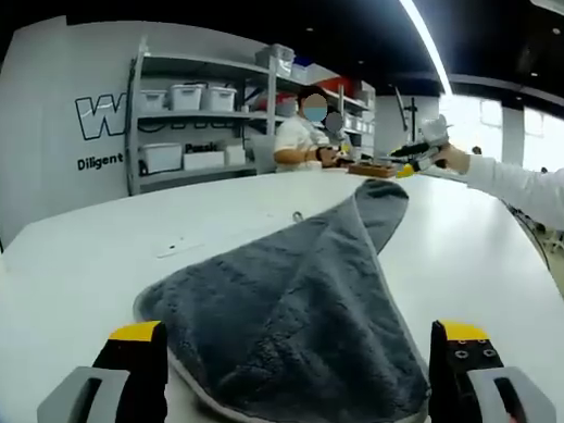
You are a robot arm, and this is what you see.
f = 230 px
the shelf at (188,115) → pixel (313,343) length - 2.11 m.
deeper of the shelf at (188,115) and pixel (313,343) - The shelf at (188,115).
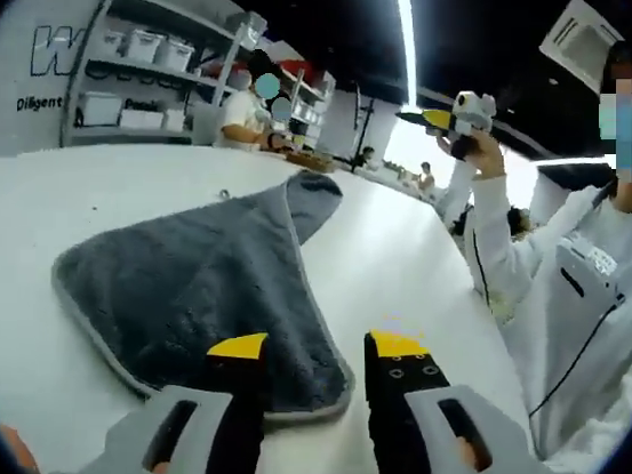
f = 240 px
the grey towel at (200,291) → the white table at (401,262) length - 0.35 m.
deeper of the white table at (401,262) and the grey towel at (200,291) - The white table.
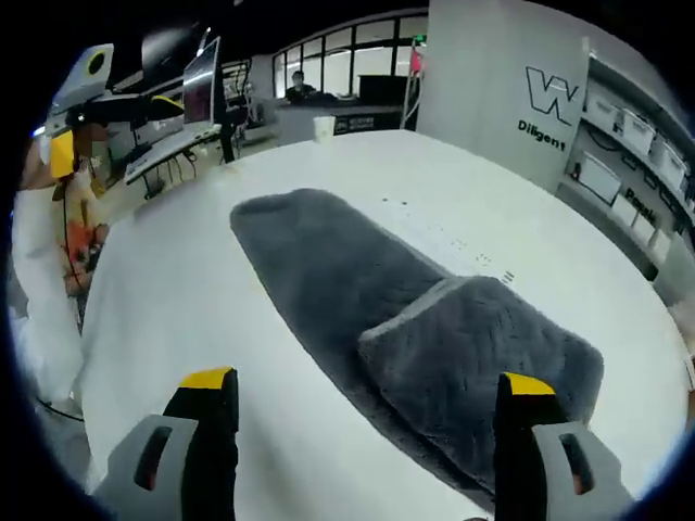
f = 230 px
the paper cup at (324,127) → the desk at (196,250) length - 0.54 m.
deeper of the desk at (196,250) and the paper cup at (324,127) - The paper cup.
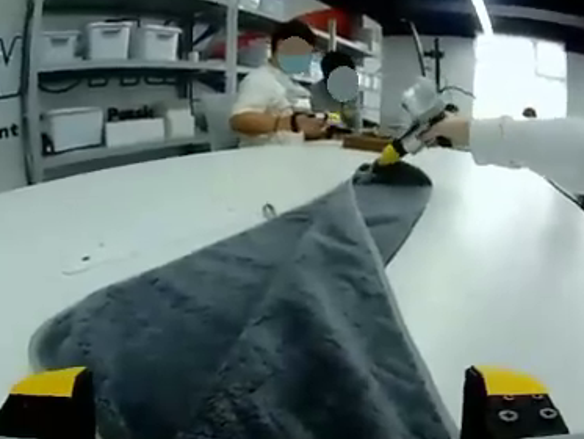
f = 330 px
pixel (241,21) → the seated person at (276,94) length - 1.80 m.
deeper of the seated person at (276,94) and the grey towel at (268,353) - The seated person.
